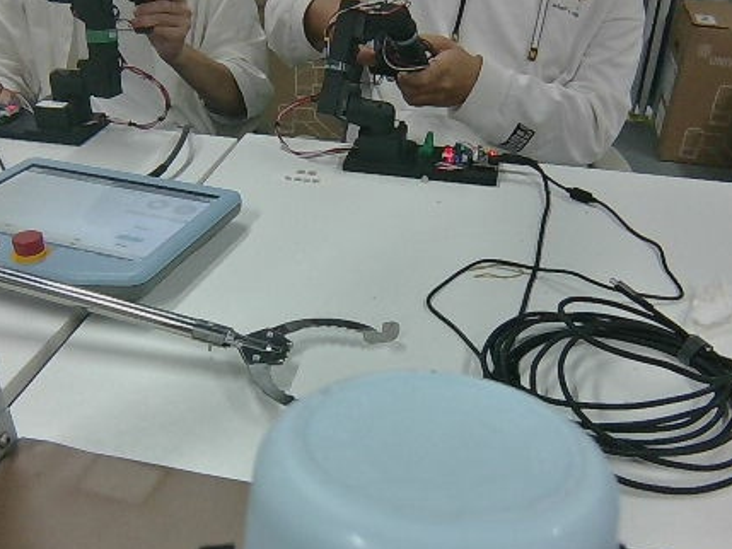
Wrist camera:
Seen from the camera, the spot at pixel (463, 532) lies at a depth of 4.0 in.
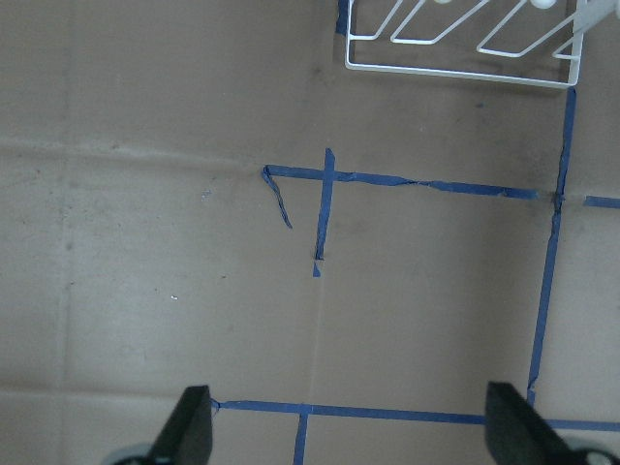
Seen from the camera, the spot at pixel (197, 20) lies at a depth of 16.8 in.
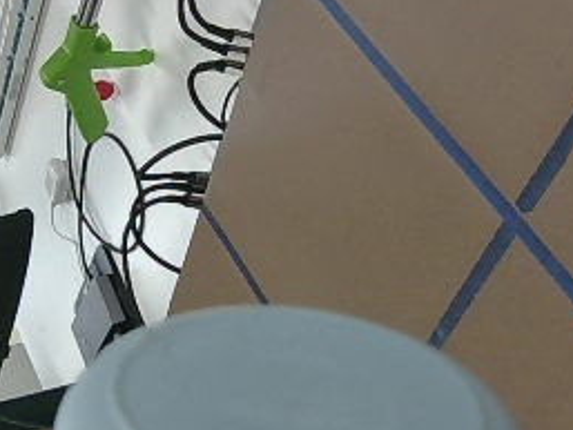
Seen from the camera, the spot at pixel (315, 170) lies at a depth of 26.7 in.
